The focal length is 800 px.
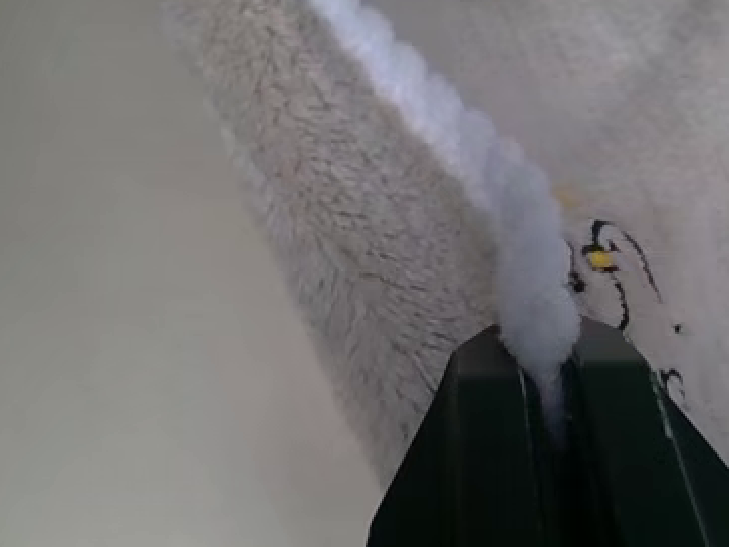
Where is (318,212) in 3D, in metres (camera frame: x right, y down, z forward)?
(-0.006, -0.009, 0.114)

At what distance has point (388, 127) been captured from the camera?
0.350 feet

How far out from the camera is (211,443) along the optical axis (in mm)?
142

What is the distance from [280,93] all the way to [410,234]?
0.030m

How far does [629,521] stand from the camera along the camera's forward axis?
0.058 m

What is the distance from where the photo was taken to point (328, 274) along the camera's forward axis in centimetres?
11.6

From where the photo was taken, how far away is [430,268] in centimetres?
10.1

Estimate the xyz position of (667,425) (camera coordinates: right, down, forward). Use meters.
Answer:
(0.026, 0.013, 0.066)

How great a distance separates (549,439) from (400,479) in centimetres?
1.4

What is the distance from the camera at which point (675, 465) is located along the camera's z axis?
0.062m

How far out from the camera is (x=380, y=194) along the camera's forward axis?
0.106m

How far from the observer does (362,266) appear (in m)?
0.110

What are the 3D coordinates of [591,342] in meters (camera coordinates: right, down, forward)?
(0.023, 0.007, 0.077)

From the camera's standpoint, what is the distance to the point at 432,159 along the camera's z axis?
10.2 centimetres
